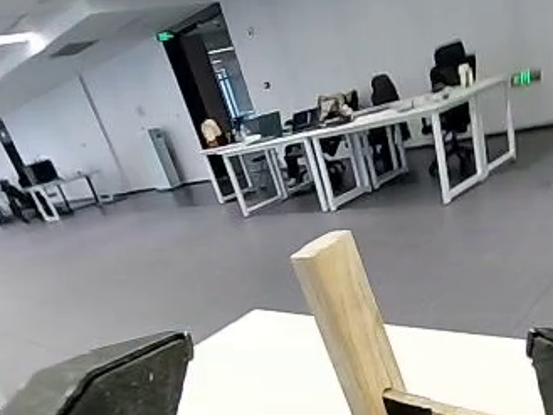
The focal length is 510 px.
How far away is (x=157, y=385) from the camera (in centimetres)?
8.8

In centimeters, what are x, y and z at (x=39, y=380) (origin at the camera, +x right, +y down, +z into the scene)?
(-3.3, 2.5, 7.5)

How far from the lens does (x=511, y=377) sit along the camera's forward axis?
46.5 centimetres

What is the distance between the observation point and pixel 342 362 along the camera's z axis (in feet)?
0.699

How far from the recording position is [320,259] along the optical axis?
0.197 m

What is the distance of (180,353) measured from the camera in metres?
0.099

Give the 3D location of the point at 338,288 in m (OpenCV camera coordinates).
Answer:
(0.025, 0.032, 0.204)

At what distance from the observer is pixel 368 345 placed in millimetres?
211

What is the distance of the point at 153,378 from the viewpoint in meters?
0.087

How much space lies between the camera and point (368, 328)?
0.211 m

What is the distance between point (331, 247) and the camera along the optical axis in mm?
198
